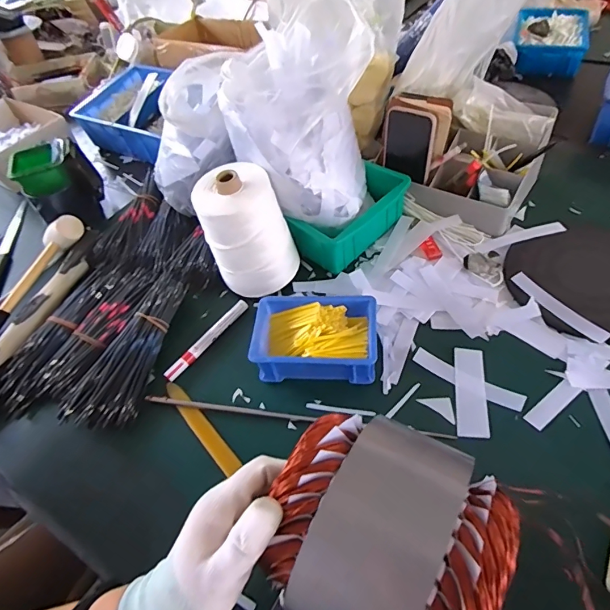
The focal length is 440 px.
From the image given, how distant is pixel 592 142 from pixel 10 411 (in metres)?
0.992

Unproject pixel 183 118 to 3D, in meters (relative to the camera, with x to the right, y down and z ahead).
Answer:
(-0.170, -0.262, 0.615)

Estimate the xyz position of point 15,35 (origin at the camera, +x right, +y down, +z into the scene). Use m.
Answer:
(-0.786, -0.732, 1.195)

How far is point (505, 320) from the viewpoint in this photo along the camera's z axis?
0.552m

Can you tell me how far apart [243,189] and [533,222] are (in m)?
0.441

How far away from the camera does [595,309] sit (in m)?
0.542

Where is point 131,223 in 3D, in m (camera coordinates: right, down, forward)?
(-0.282, -0.133, 0.719)

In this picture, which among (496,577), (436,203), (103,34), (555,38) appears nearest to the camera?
(496,577)

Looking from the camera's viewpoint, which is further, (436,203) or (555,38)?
(555,38)

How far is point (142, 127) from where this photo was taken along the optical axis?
0.883m

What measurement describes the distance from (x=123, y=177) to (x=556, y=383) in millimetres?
857

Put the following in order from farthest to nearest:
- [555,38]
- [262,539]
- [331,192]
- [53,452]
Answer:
[555,38] → [331,192] → [53,452] → [262,539]

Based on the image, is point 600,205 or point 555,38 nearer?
point 600,205

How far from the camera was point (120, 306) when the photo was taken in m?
0.619

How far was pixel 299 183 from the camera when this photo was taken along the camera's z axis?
1.820ft

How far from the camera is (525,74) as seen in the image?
0.936 metres

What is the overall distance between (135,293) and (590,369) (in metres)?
0.595

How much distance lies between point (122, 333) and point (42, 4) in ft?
4.419

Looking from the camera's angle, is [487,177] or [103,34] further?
[103,34]

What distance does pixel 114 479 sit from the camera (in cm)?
49.0

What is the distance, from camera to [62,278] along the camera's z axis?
2.197 ft

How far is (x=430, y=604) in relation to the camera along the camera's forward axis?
0.816 feet

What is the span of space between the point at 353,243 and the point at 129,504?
42.3 centimetres
